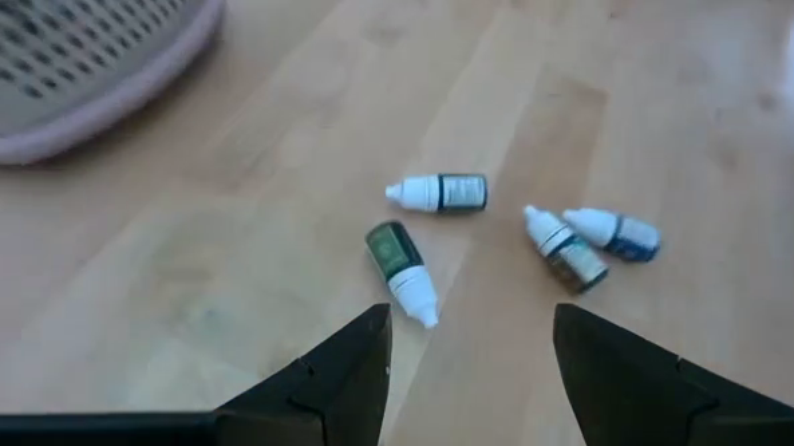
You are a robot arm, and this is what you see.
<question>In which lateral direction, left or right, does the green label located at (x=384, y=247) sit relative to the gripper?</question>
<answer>left</answer>
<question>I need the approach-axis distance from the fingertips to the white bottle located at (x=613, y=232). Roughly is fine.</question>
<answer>0.11 meters</answer>
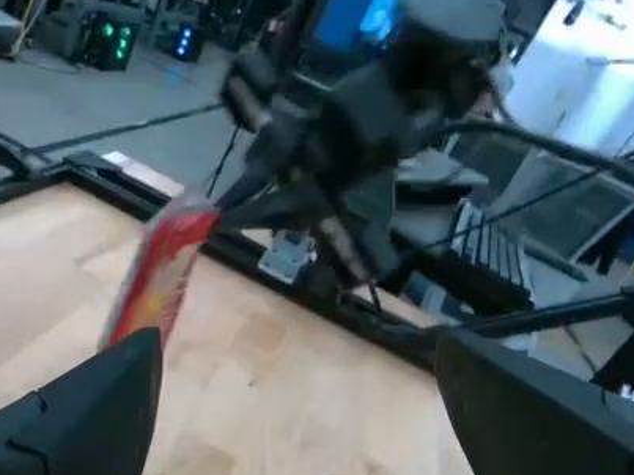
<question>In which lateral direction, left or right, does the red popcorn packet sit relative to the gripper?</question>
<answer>left</answer>
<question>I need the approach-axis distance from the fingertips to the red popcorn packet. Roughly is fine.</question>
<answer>0.18 meters</answer>
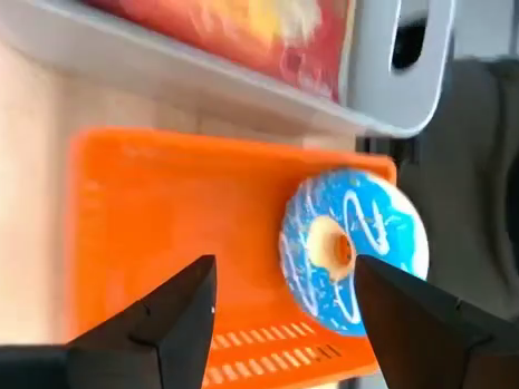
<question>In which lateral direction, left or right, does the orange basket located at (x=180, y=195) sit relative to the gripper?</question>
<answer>left</answer>
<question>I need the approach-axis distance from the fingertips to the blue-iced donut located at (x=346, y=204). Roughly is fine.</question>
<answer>0.06 meters</answer>
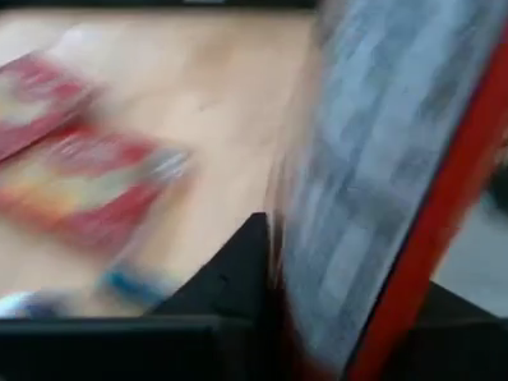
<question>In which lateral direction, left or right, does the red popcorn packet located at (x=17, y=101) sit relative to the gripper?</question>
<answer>left</answer>
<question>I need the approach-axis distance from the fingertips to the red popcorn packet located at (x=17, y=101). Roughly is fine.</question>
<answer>0.27 meters</answer>
